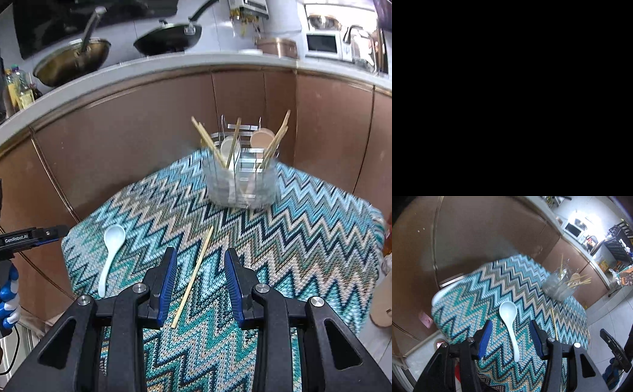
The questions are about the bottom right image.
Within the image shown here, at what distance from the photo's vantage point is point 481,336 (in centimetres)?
8.2

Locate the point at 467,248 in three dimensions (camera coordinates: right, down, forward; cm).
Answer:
(-12.9, -14.5, 22.2)

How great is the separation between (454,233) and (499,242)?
7.33 inches

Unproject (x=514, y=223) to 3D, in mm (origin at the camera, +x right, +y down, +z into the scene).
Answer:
(14, -277, 266)

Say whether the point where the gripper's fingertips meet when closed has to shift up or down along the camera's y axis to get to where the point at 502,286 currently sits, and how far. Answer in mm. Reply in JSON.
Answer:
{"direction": "up", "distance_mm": 69}

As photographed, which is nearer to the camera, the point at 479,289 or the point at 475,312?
the point at 475,312

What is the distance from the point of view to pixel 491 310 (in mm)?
226

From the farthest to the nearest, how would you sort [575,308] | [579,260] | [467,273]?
[579,260] > [575,308] > [467,273]

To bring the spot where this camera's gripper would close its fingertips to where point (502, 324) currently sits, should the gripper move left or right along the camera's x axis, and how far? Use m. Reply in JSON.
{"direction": "left", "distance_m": 0.021}

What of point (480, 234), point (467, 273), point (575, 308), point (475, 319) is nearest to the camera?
point (475, 319)

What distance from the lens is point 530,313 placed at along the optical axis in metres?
0.275

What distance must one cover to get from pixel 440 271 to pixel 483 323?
19.9cm

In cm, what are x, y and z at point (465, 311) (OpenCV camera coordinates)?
(-10.5, 3.3, 19.3)

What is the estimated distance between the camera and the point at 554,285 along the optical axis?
1.087 feet

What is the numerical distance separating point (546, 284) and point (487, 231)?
0.967 ft

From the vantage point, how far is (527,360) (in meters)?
0.183

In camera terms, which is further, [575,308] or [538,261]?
[538,261]

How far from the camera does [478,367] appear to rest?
141 mm

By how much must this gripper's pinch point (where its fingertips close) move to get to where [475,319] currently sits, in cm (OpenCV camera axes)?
(-8.1, 1.4, 6.4)

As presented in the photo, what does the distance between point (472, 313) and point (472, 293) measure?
5.6 cm

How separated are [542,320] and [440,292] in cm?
31.4

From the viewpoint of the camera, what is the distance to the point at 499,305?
9.64 inches

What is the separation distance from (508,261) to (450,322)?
13.52 inches

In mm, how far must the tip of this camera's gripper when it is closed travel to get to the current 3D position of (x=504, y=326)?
91

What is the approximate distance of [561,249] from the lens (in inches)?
34.39

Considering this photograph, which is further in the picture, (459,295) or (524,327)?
(524,327)

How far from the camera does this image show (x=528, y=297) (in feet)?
1.033
